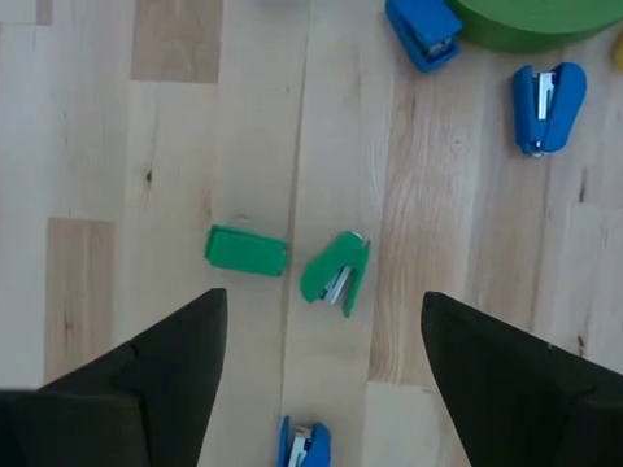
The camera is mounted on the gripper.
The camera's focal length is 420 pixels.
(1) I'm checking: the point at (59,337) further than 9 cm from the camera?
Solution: Yes
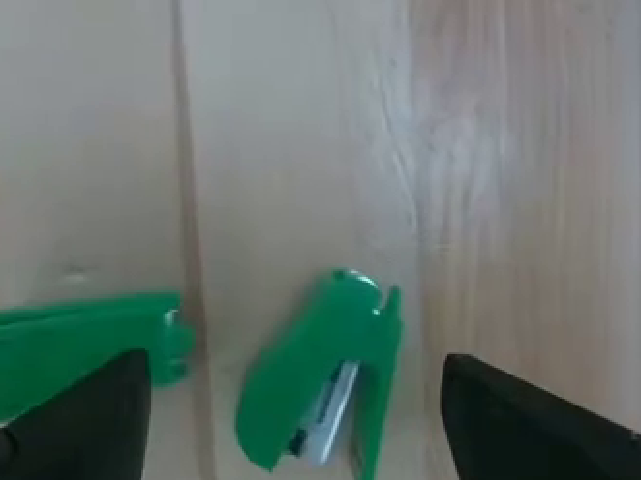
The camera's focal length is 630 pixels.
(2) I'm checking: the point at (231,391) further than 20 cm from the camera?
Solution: No
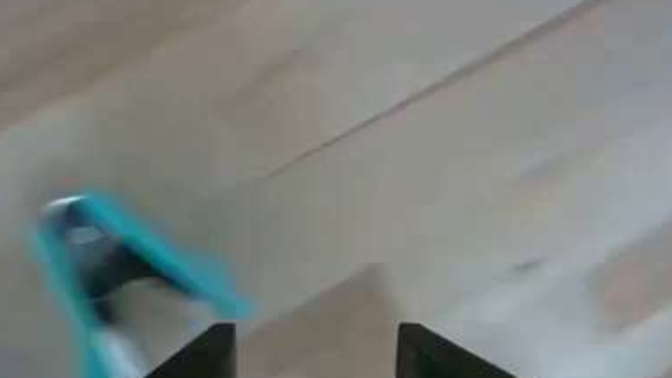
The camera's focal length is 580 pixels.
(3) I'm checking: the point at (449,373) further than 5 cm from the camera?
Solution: Yes
